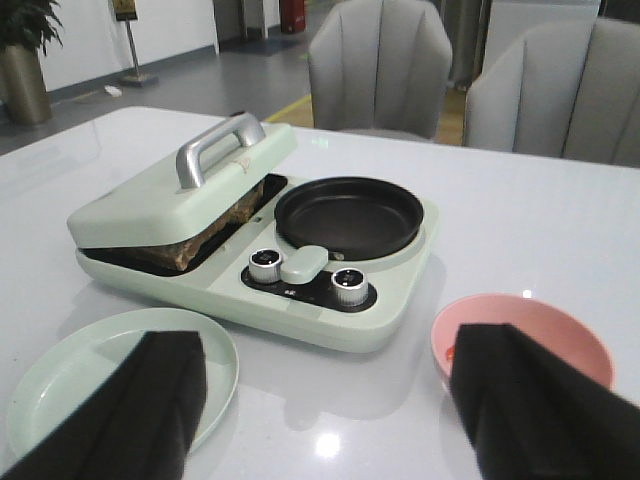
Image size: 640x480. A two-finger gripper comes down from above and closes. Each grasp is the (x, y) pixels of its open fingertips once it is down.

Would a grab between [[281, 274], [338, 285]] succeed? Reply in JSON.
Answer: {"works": true}

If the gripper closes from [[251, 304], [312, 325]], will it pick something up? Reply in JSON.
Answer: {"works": false, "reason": "slips"}

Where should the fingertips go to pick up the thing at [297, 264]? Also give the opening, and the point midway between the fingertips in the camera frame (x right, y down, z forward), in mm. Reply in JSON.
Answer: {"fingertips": [[270, 293], [337, 278]], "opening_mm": 62, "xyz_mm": [-11, 51, 440]}

